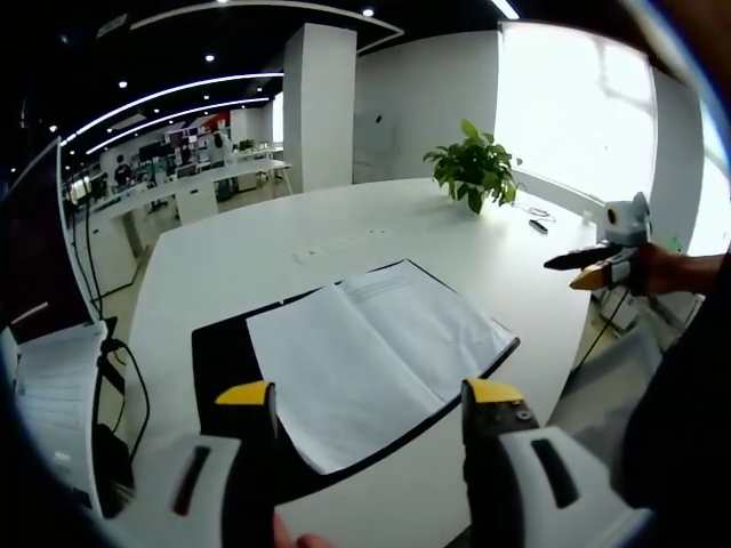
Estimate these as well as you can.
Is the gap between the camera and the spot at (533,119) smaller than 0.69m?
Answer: No
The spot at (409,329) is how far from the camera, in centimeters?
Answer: 37.2cm
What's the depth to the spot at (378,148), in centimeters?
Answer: 318.7cm
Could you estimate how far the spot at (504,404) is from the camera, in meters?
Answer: 0.074m
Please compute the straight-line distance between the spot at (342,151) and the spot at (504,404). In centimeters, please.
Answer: 320.5cm
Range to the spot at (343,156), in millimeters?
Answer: 2859mm
